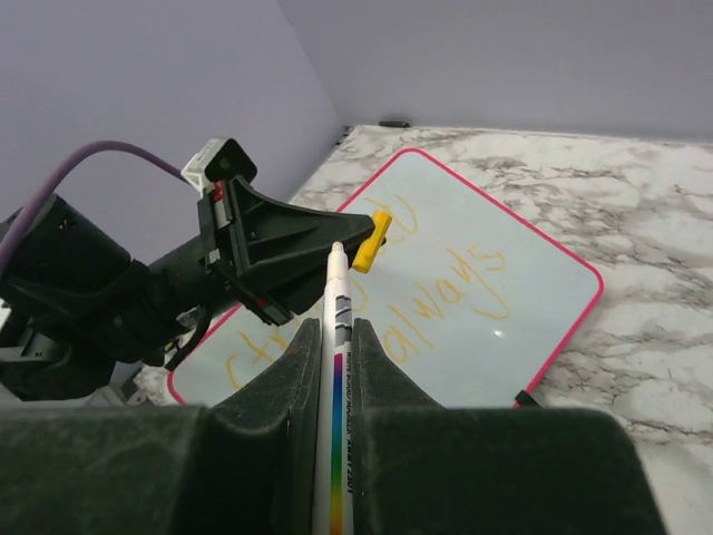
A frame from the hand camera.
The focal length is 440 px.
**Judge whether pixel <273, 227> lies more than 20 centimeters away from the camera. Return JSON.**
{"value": true}

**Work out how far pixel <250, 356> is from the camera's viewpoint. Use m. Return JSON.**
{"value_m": 0.474}

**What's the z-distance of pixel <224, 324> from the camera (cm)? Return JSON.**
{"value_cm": 48.9}

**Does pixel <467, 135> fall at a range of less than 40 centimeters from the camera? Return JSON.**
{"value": false}

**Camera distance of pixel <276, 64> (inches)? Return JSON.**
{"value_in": 34.9}

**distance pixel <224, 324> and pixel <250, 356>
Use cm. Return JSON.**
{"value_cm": 4.8}

